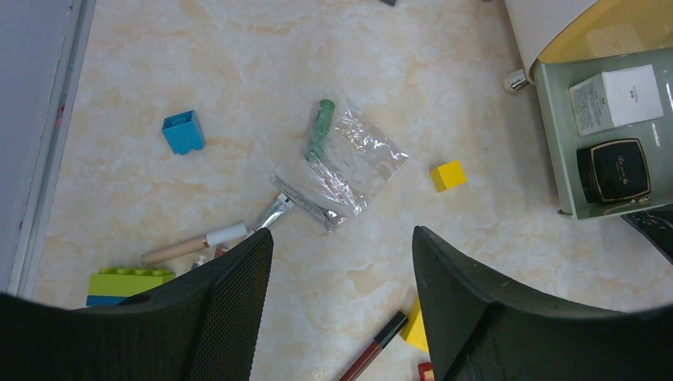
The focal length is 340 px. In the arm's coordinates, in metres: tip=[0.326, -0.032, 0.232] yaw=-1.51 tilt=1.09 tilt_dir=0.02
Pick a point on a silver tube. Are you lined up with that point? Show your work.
Silver tube: at (273, 213)
Going straight down, the gripper lands at: (324, 254)
Error right in the image ≈ -0.054 m
Error up in the image ≈ 0.041 m
Image right, in the arm's axes = (cos(yaw), sin(yaw)) = (cos(-1.51), sin(-1.51)) = (0.061, -0.998)
Image up, in the arm's axes = (-sin(yaw), cos(yaw)) = (0.998, 0.061)
Move = error right × image right + error up × image up = -0.054 × (0.061, -0.998) + 0.041 × (0.998, 0.061) = (0.038, 0.056) m
New position = tip + move = (0.326, -0.032) + (0.038, 0.056) = (0.364, 0.024) m
Length of the move = √(0.038² + 0.056²) = 0.068 m
Lined up (within 0.02 m)? 0.068 ≥ 0.02, so no
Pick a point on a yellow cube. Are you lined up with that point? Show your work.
Yellow cube: at (448, 175)
Going straight down, the gripper lands at: (324, 254)
Error right in the image ≈ 0.127 m
Error up in the image ≈ 0.080 m
Image right, in the arm's axes = (cos(yaw), sin(yaw)) = (cos(-1.51), sin(-1.51)) = (0.061, -0.998)
Image up, in the arm's axes = (-sin(yaw), cos(yaw)) = (0.998, 0.061)
Move = error right × image right + error up × image up = 0.127 × (0.061, -0.998) + 0.080 × (0.998, 0.061) = (0.088, -0.122) m
New position = tip + move = (0.326, -0.032) + (0.088, -0.122) = (0.414, -0.154) m
Length of the move = √(0.088² + (-0.122)²) = 0.150 m
Lined up (within 0.02 m)? 0.150 ≥ 0.02, so no
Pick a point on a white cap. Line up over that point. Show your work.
White cap: at (227, 233)
Going straight down, the gripper lands at: (324, 254)
Error right in the image ≈ -0.098 m
Error up in the image ≈ 0.019 m
Image right, in the arm's axes = (cos(yaw), sin(yaw)) = (cos(-1.51), sin(-1.51)) = (0.061, -0.998)
Image up, in the arm's axes = (-sin(yaw), cos(yaw)) = (0.998, 0.061)
Move = error right × image right + error up × image up = -0.098 × (0.061, -0.998) + 0.019 × (0.998, 0.061) = (0.013, 0.099) m
New position = tip + move = (0.326, -0.032) + (0.013, 0.099) = (0.339, 0.067) m
Length of the move = √(0.013² + 0.099²) = 0.100 m
Lined up to begin with (within 0.02 m)? 0.100 ≥ 0.02, so no
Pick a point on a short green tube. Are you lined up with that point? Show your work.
Short green tube: at (321, 129)
Going straight down, the gripper lands at: (324, 254)
Error right in the image ≈ -0.006 m
Error up in the image ≈ 0.131 m
Image right, in the arm's axes = (cos(yaw), sin(yaw)) = (cos(-1.51), sin(-1.51)) = (0.061, -0.998)
Image up, in the arm's axes = (-sin(yaw), cos(yaw)) = (0.998, 0.061)
Move = error right × image right + error up × image up = -0.006 × (0.061, -0.998) + 0.131 × (0.998, 0.061) = (0.130, 0.014) m
New position = tip + move = (0.326, -0.032) + (0.130, 0.014) = (0.456, -0.018) m
Length of the move = √(0.130² + 0.014²) = 0.131 m
Lined up (within 0.02 m)? 0.131 ≥ 0.02, so no
